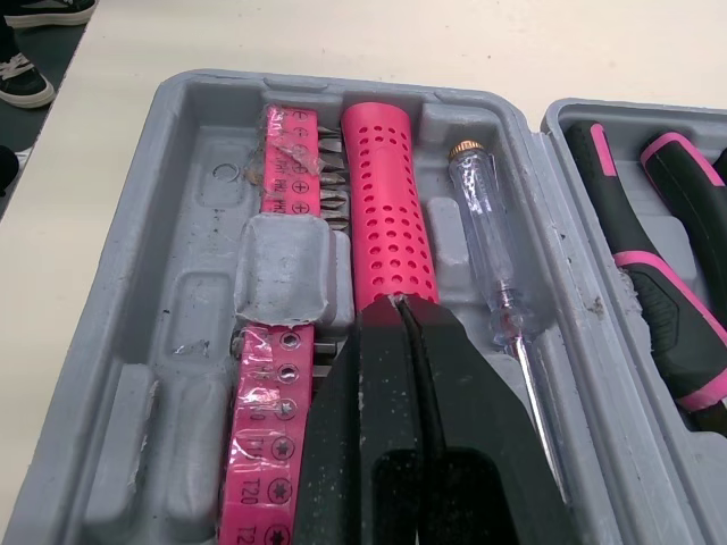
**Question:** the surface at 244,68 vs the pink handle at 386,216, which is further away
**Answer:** surface at 244,68

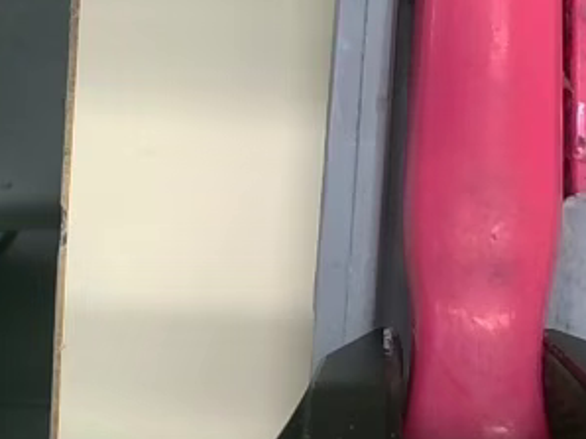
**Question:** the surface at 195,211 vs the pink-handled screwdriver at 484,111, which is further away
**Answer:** surface at 195,211

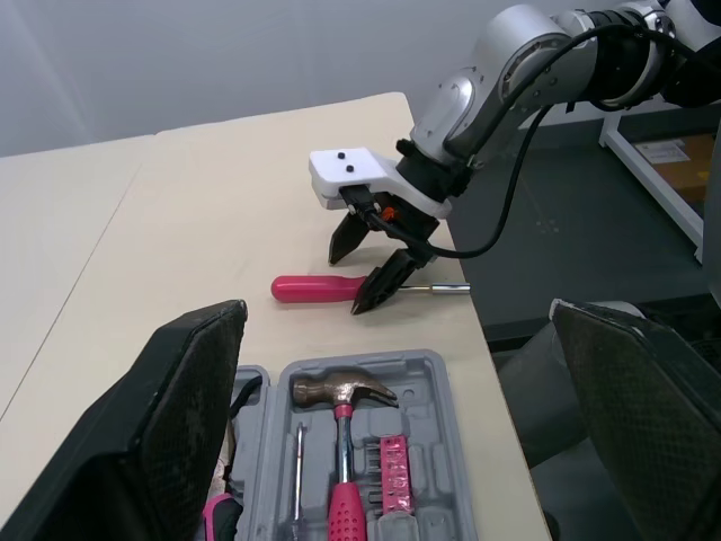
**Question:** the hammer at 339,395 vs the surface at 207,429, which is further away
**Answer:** hammer at 339,395

